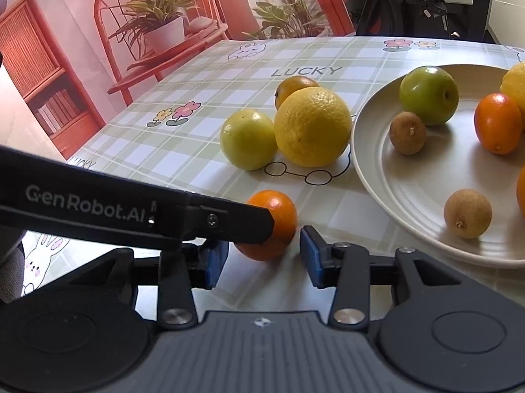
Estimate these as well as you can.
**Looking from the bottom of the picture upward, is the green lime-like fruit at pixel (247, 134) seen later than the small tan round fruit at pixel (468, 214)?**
yes

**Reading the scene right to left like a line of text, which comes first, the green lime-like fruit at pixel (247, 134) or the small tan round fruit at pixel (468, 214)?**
the small tan round fruit

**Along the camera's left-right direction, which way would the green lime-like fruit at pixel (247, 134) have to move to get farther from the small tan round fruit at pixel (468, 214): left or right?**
left

